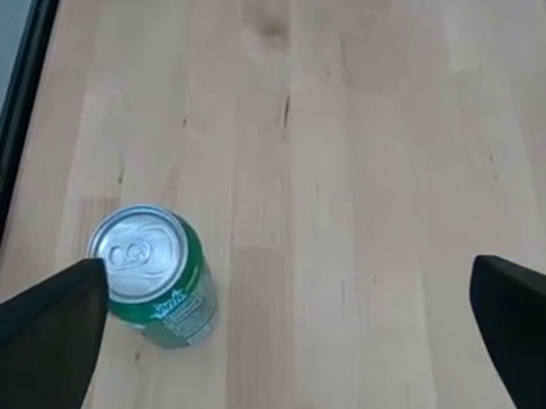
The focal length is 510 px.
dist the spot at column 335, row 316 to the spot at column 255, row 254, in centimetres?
7.6
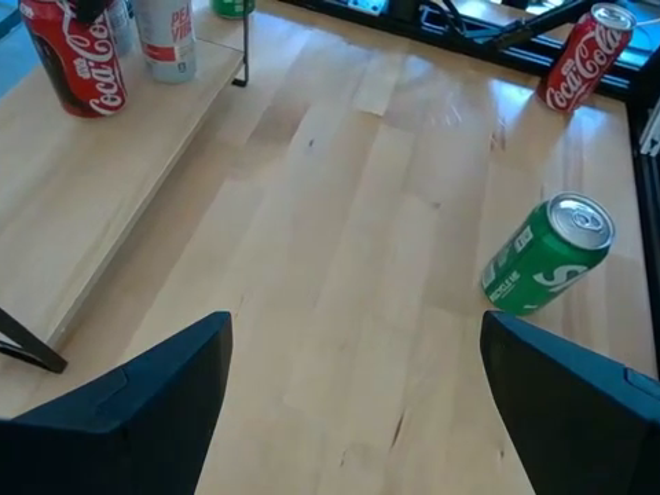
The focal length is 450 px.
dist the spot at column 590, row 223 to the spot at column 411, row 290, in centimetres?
16.3
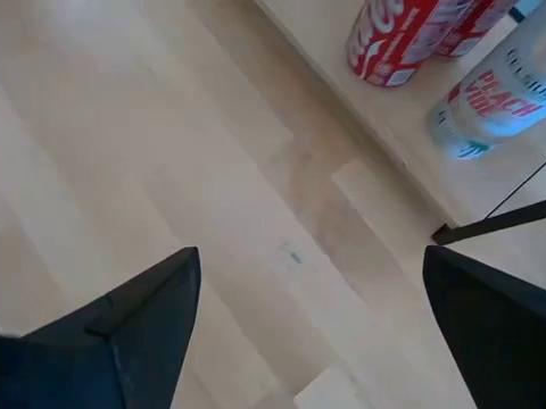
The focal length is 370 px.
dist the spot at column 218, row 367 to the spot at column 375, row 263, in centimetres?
15.6
